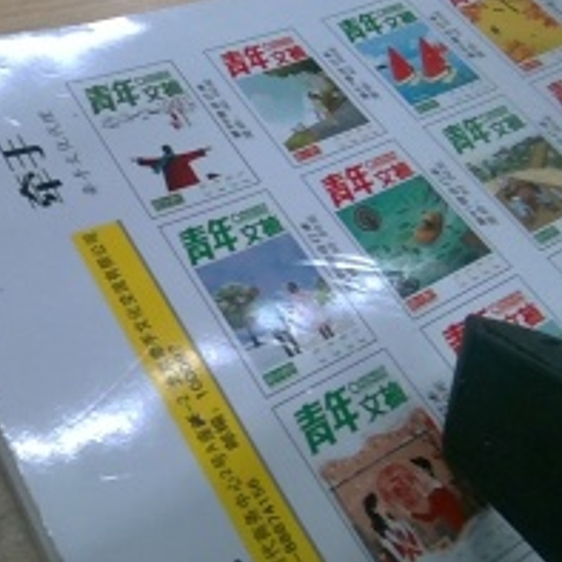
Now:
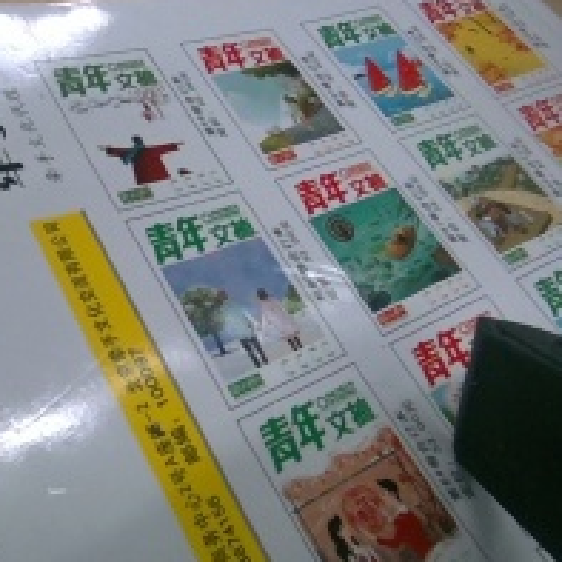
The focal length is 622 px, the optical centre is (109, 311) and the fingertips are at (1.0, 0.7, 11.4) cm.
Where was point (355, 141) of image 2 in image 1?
[379, 132]
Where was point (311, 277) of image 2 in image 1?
[340, 268]
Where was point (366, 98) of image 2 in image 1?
[390, 88]
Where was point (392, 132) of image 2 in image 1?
[417, 120]
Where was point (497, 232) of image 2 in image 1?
[528, 212]
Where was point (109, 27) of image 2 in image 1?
[135, 42]
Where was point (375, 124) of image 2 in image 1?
[399, 113]
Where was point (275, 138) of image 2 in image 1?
[300, 135]
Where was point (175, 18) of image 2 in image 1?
[197, 26]
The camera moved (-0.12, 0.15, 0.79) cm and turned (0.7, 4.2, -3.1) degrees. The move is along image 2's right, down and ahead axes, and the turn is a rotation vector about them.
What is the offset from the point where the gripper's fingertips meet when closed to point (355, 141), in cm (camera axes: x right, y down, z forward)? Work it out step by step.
In image 1: (379, 132)
Lens distortion: small
Corrected for the turn = (379, 132) rotated by (-0.7, -4.2, 3.1) degrees = (334, 158)
Parallax in x = 334 - 355 = -21 px
Pixels from centre = 334 - 109 = 225 px
Depth = (focal length · move right - pixels from centre · move ahead) / parallax = (622 · (-0.12) - 225 · 0.79) / (-21) = (-74.64 - 177.75) / (-21) = -252.39 / (-21) = 12.0 cm
Right of the camera = (x - centre x) · depth / focal length = (355 - 109) · 12.0 / 622 = 4.7 cm
Down from the camera = (y - centre y) · depth / focal length = (141 - 311) · 12.0 / 622 = -3.3 cm
From the fingertips = (right, down, depth) - fingertips = (4.7, -3.3, 12.0) - (1.0, 0.7, 11.4) = (3.7, -4.0, 0.6) cm
Is that point where the fingertips would close? no
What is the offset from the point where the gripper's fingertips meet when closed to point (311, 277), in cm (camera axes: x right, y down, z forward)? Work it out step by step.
In image 1: (340, 268)
Lens distortion: small
Corrected for the turn = (340, 268) rotated by (-0.7, -4.2, 3.1) degrees = (291, 288)
Parallax in x = 291 - 311 = -20 px
Pixels from centre = 291 - 109 = 182 px
Depth = (focal length · move right - pixels from centre · move ahead) / parallax = (622 · (-0.12) - 182 · 0.79) / (-20) = (-74.64 - 143.78) / (-20) = -218.42 / (-20) = 10.9 cm
Right of the camera = (x - centre x) · depth / focal length = (311 - 109) · 10.9 / 622 = 3.5 cm
Down from the camera = (y - centre y) · depth / focal length = (277 - 311) · 10.9 / 622 = -0.6 cm
From the fingertips = (right, down, depth) - fingertips = (3.5, -0.6, 10.9) - (1.0, 0.7, 11.4) = (2.5, -1.3, -0.5) cm
Is that point where the fingertips would close? maybe
